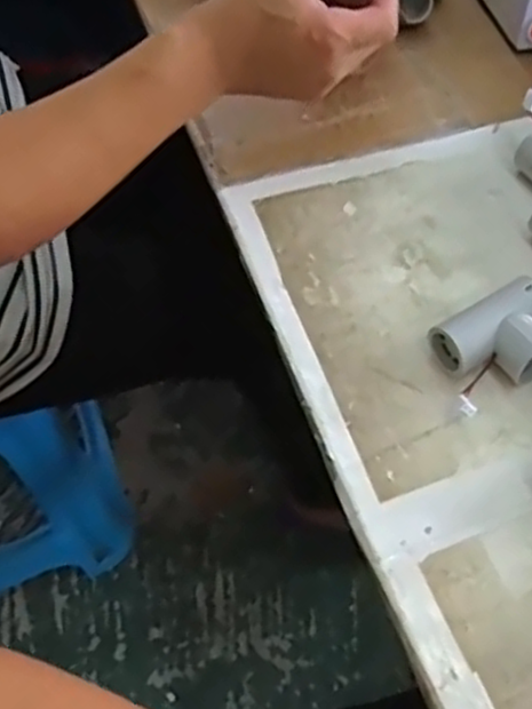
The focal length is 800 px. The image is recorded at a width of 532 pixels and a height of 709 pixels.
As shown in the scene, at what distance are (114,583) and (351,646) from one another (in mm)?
349

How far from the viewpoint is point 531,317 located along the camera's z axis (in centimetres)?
45.9

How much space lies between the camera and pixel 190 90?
1.733ft

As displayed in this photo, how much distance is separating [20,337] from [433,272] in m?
0.355

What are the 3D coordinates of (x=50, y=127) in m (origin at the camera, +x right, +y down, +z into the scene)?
(-0.127, -0.136, 0.508)

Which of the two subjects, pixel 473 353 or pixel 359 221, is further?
pixel 359 221

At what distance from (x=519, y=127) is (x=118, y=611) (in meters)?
0.865

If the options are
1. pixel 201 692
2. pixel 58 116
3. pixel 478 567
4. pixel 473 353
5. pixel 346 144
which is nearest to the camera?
pixel 478 567

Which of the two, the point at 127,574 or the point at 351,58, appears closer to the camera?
the point at 351,58

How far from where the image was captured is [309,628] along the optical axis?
112.2 cm

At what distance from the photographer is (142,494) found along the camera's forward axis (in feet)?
4.126

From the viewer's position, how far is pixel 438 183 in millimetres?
577

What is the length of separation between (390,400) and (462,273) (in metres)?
0.114

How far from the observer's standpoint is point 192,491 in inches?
49.84

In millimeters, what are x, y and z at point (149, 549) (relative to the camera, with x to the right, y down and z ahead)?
(-168, 287, 1207)

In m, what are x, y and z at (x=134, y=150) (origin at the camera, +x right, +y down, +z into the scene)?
(-0.083, -0.132, 0.541)

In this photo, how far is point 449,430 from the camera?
458 mm

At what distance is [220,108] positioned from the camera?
23.89 inches

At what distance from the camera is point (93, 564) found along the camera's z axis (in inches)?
46.70

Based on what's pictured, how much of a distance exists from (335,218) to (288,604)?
0.743 m

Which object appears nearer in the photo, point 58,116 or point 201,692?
point 58,116

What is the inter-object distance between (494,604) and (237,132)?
38.6cm

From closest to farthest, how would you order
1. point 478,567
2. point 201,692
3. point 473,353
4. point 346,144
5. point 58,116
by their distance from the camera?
point 478,567, point 473,353, point 58,116, point 346,144, point 201,692
